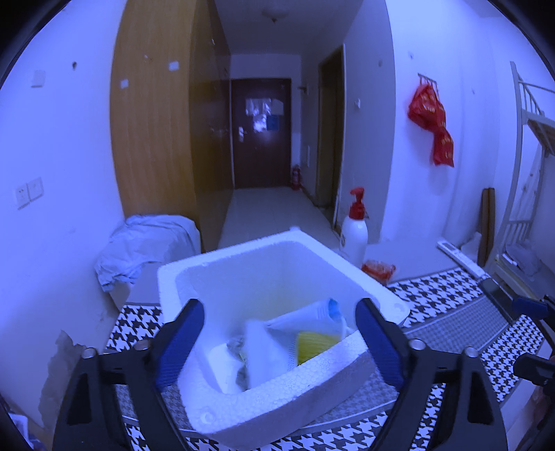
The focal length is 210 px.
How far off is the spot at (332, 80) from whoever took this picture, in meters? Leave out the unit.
2.06
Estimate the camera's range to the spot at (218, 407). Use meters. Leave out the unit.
0.09
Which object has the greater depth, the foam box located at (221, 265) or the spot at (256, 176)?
spot at (256, 176)
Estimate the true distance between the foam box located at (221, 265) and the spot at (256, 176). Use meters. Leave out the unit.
3.74
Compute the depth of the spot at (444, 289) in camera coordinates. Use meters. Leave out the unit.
0.37
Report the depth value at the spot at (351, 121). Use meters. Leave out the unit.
1.65
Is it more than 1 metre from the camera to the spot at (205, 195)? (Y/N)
Y
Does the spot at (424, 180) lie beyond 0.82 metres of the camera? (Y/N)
Y
